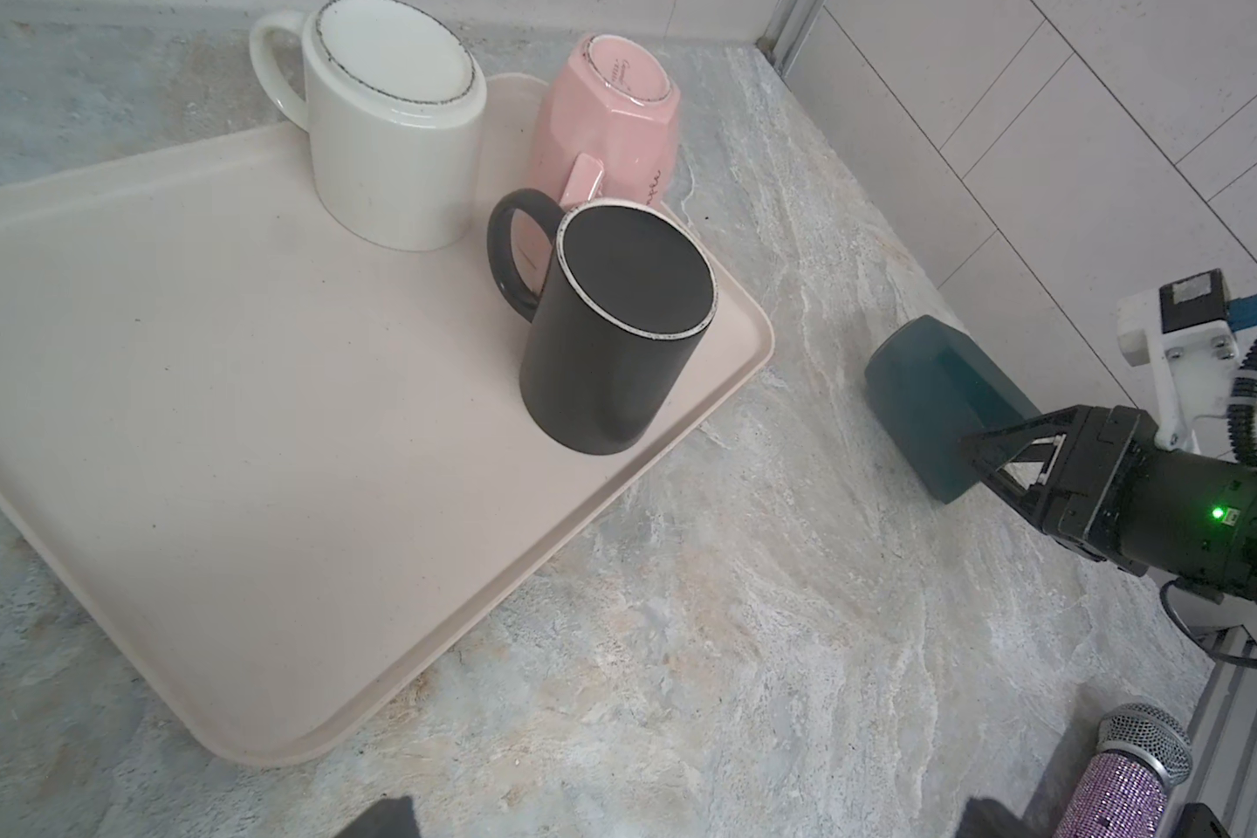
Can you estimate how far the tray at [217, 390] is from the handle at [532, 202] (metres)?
0.163
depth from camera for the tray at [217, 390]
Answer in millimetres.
263
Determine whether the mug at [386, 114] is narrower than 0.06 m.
no
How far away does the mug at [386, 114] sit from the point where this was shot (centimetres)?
27.0
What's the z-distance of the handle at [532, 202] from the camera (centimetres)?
28.1
